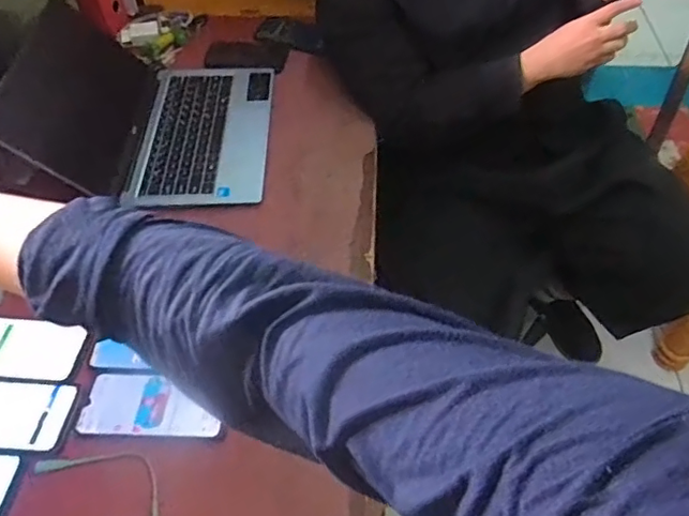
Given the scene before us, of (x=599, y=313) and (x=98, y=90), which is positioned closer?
(x=98, y=90)

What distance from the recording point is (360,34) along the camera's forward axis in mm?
996

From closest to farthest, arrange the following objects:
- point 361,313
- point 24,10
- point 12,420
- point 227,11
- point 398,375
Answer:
point 398,375 → point 361,313 → point 12,420 → point 24,10 → point 227,11

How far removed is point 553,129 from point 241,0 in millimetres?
669

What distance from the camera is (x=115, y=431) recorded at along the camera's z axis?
714 millimetres

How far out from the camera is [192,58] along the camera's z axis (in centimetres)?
113.0

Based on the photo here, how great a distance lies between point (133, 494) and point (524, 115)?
2.779ft

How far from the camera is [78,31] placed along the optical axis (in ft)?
3.079

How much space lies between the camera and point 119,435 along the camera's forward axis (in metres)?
0.711

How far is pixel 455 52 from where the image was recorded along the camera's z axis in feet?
3.299

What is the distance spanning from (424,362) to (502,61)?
895 millimetres

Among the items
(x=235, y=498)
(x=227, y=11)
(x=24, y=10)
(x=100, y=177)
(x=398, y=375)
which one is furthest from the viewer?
(x=227, y=11)

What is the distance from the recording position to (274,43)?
3.781 feet

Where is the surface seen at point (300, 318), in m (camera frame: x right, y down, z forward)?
(-0.020, 0.028, 0.300)

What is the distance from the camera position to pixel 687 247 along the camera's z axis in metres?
1.088

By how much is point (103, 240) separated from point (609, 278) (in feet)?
3.537

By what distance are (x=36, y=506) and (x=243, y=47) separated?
817 millimetres

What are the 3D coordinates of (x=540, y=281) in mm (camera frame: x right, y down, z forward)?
(450, 50, 1344)

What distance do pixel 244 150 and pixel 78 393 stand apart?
423mm

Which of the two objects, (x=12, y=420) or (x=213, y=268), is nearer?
(x=213, y=268)

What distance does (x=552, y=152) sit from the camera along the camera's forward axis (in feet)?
3.610

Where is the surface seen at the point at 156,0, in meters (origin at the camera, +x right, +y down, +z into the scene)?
(-0.374, -0.521, 1.192)
